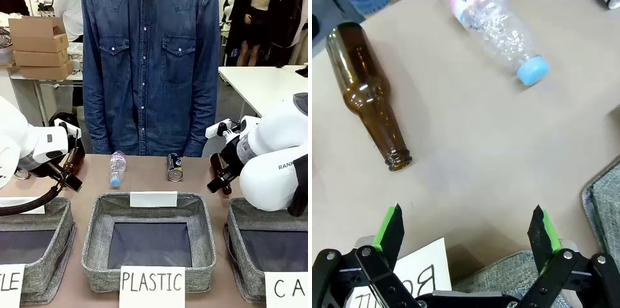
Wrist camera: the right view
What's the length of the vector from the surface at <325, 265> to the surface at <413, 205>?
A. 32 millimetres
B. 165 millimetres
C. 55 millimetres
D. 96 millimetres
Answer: B
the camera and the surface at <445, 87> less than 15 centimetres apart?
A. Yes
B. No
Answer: B
